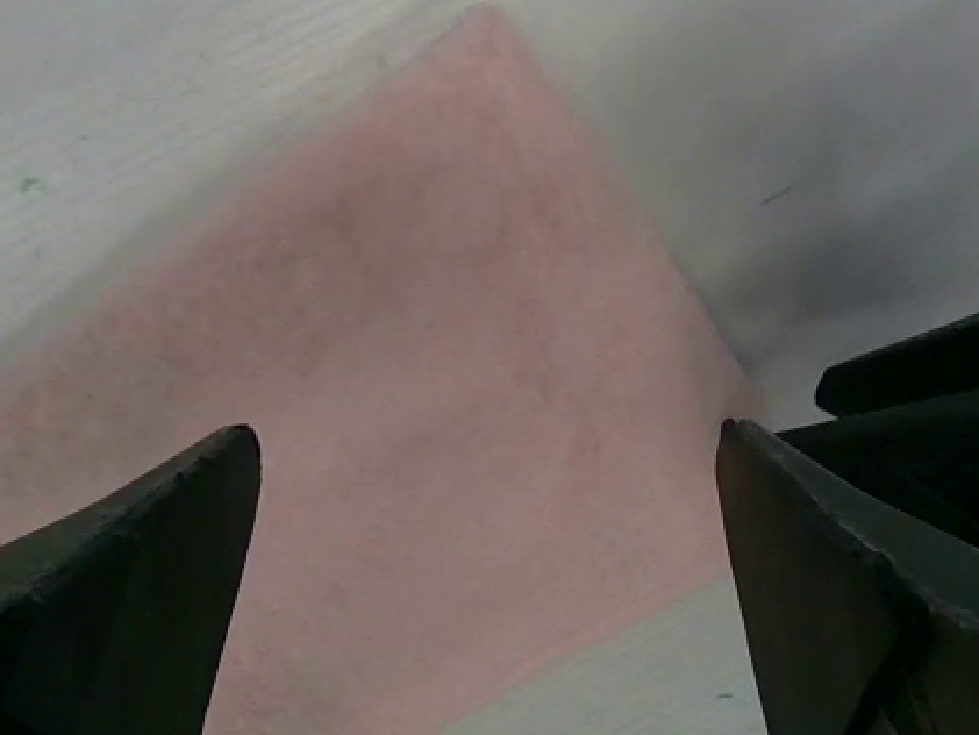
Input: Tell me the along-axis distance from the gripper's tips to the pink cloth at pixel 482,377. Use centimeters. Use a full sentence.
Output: The pink cloth at pixel 482,377 lies ahead of the gripper tips, along the gripper axis, by 7.6 centimetres.
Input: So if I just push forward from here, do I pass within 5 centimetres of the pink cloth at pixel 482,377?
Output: no
